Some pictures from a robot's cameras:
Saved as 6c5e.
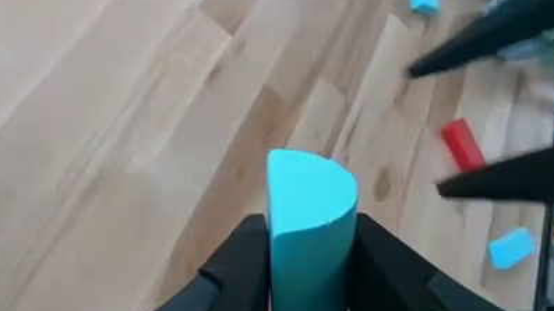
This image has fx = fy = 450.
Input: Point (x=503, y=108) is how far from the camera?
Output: I'd say 23.4 inches.
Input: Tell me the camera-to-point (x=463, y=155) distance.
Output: The depth is 19.8 inches.
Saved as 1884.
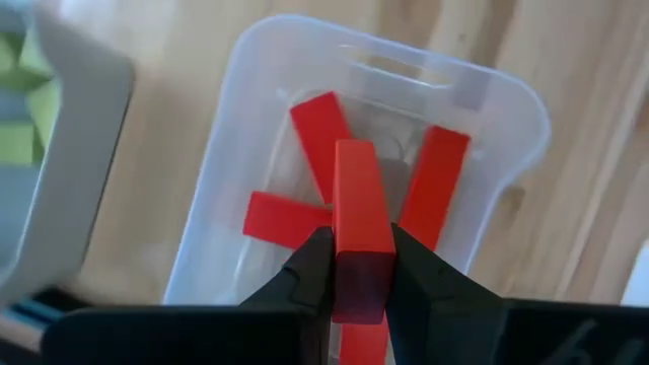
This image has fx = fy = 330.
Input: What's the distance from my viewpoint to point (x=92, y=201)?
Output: The depth is 9.1 inches.
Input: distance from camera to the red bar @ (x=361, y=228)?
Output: Somewhere near 3.4 inches.
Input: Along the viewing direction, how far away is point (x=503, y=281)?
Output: The camera is 8.2 inches from point (x=503, y=281).
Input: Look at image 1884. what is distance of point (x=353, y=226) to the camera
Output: I'd say 3.4 inches.
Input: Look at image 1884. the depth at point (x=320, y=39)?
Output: The camera is 8.5 inches from point (x=320, y=39).
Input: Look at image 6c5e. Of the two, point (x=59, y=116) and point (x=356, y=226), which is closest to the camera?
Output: Point (x=356, y=226) is the nearer one.
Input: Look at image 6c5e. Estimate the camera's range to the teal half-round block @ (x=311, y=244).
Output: Around 3.5 inches.
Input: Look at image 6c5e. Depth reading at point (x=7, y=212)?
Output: Depth: 10.3 inches.
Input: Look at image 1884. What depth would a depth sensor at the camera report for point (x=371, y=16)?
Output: 8.3 inches, roughly.
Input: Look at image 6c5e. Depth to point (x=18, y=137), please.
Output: Maybe 10.8 inches.
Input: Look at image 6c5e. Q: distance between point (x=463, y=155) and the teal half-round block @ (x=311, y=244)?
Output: Somewhere around 18.1 inches.
